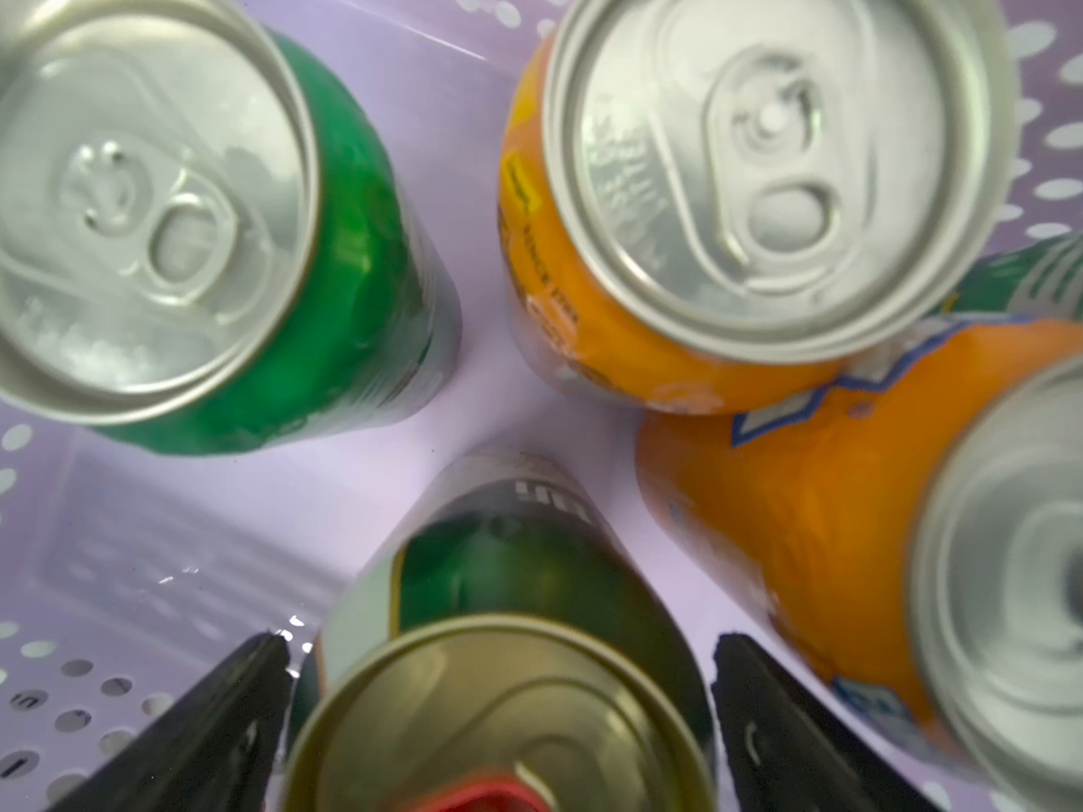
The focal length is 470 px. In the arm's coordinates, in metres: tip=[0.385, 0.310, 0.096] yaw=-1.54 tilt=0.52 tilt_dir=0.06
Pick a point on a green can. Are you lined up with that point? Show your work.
Green can: pixel (178, 271)
Going straight down, the gripper lands at: (504, 659)
Error right in the picture ≈ -0.042 m
Error up in the picture ≈ 0.062 m
Picture right, in the arm's axes = (cos(yaw), sin(yaw)) = (cos(-1.54), sin(-1.54)) = (0.031, -1.000)
Picture up, in the arm's axes = (-sin(yaw), cos(yaw)) = (1.000, 0.031)
Move = error right × picture right + error up × picture up = -0.042 × (0.031, -1.000) + 0.062 × (1.000, 0.031) = (0.061, 0.044) m
Goal = tip + move = (0.385, 0.310) + (0.061, 0.044) = (0.446, 0.354) m
Length of the move = √(0.061² + 0.044²) = 0.075 m
Lined up (within 0.02 m)? 0.075 ≥ 0.02, so no
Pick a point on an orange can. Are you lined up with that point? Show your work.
Orange can: pixel (746, 207)
Going straight down, the gripper lands at: (504, 659)
Error right in the picture ≈ 0.030 m
Error up in the picture ≈ 0.070 m
Picture right, in the arm's axes = (cos(yaw), sin(yaw)) = (cos(-1.54), sin(-1.54)) = (0.031, -1.000)
Picture up, in the arm's axes = (-sin(yaw), cos(yaw)) = (1.000, 0.031)
Move = error right × picture right + error up × picture up = 0.030 × (0.031, -1.000) + 0.070 × (1.000, 0.031) = (0.071, -0.028) m
Goal = tip + move = (0.385, 0.310) + (0.071, -0.028) = (0.456, 0.282) m
Length of the move = √(0.071² + (-0.028)²) = 0.076 m
Lined up (within 0.02 m)? 0.076 ≥ 0.02, so no
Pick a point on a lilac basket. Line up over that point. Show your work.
Lilac basket: pixel (62, 570)
Going straight down, the gripper lands at: (504, 659)
Error right in the picture ≈ -0.168 m
Error up in the picture ≈ -0.010 m (measured parallel to the ground, though from here the point appears above the landing spot)
Picture right, in the arm's axes = (cos(yaw), sin(yaw)) = (cos(-1.54), sin(-1.54)) = (0.031, -1.000)
Picture up, in the arm's axes = (-sin(yaw), cos(yaw)) = (1.000, 0.031)
Move = error right × picture right + error up × picture up = -0.168 × (0.031, -1.000) + (-0.010) × (1.000, 0.031) = (-0.015, 0.168) m
Goal = tip + move = (0.385, 0.310) + (-0.015, 0.168) = (0.370, 0.478) m
Length of the move = √((-0.015)² + 0.168²) = 0.169 m
Lined up to begin with (within 0.02 m)? 0.169 ≥ 0.02, so no
